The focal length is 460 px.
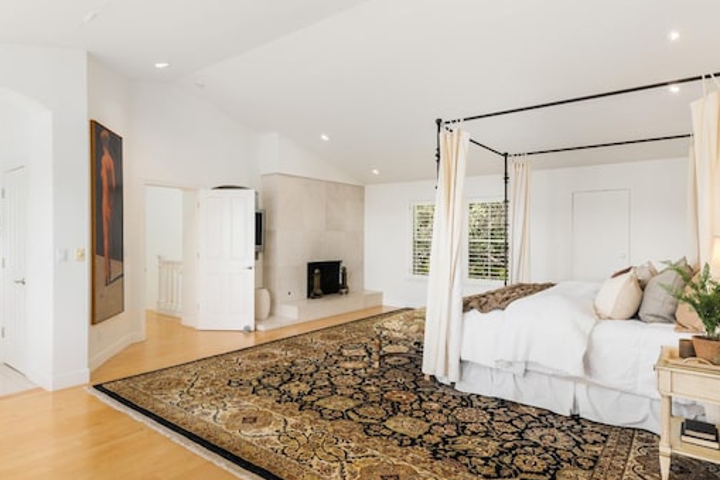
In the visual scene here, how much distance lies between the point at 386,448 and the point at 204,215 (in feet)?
14.7

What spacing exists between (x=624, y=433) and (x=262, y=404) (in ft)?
8.51

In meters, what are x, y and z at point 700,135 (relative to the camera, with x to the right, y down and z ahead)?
(2.09, -0.65, 2.99)

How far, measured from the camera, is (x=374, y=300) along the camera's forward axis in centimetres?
867

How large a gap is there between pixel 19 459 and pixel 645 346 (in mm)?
4102

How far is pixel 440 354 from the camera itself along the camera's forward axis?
408 cm

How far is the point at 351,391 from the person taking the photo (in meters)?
3.94

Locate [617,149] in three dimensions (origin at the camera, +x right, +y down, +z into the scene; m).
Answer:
(3.35, -1.19, 6.27)

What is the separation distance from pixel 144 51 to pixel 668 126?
5.76 metres

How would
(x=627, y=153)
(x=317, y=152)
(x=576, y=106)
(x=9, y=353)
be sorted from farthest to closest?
(x=317, y=152) → (x=627, y=153) → (x=576, y=106) → (x=9, y=353)

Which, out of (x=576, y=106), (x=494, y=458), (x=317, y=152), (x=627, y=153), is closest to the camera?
(x=494, y=458)

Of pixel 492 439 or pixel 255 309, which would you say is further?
pixel 255 309

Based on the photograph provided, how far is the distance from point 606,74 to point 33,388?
608 cm

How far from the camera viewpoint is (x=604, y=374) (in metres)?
3.37

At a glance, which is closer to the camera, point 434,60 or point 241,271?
point 434,60

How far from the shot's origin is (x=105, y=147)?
14.9 ft

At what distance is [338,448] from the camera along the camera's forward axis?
292 centimetres

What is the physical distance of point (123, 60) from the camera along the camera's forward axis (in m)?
4.58

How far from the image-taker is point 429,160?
291 inches

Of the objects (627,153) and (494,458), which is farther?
(627,153)

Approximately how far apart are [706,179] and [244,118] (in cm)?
572

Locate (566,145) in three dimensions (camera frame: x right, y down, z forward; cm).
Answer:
(270, -125, 625)

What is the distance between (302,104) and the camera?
6208 millimetres
